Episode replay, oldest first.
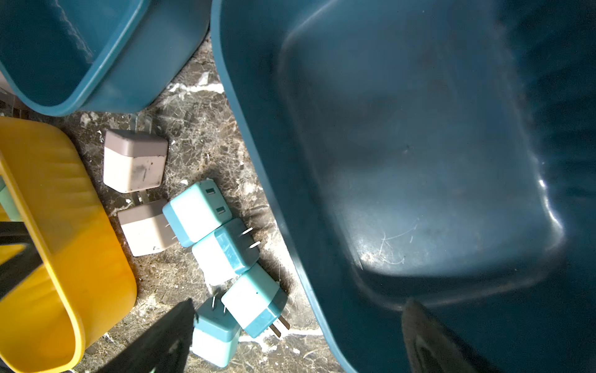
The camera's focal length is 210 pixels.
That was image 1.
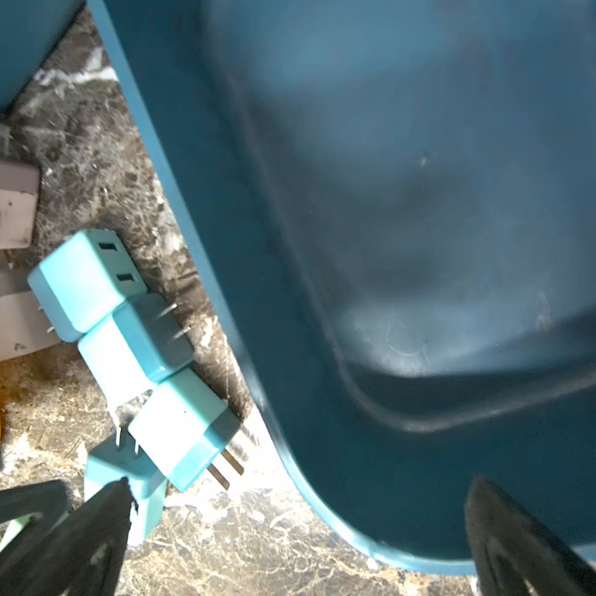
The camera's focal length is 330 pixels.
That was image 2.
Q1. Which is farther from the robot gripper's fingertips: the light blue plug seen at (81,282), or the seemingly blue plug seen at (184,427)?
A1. the light blue plug

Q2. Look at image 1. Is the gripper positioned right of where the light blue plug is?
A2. yes

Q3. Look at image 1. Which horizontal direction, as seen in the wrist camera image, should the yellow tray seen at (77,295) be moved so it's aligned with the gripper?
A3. right

